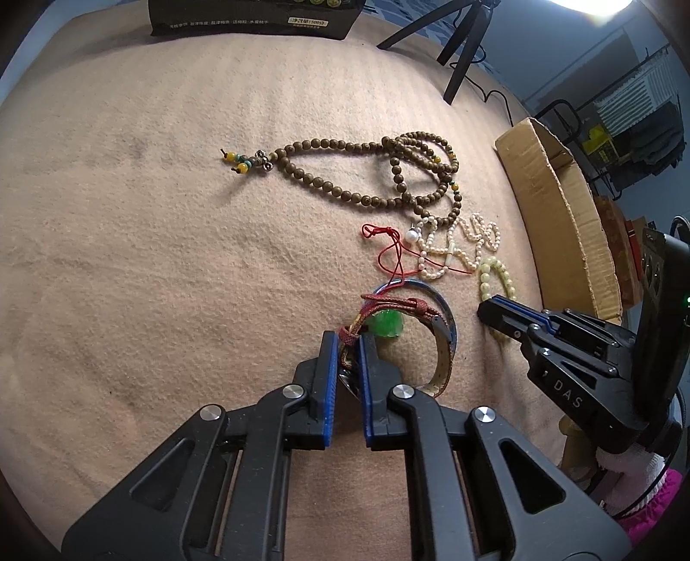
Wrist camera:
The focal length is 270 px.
[request] what depth is the spot at pixel (522, 392) at
No need to be exact.
[reply] The depth is 18 cm.
[request] Work out how far the spot at pixel (454, 267) is from the camera's viewpoint. No need to be exact.
[reply] Roughly 18 cm.
[request] What depth would a depth sensor at the camera report for the spot at pixel (430, 304)? No need to be exact.
[reply] I'd estimate 16 cm.
[request] Measure the spot at pixel (284, 82) to the spot at pixel (454, 267), straight line. No need to be exact.
[reply] 20 cm or so.
[request] How far is the spot at pixel (522, 392) located from the spot at pixel (270, 162)? No need to be exact.
[reply] The distance is about 27 cm.
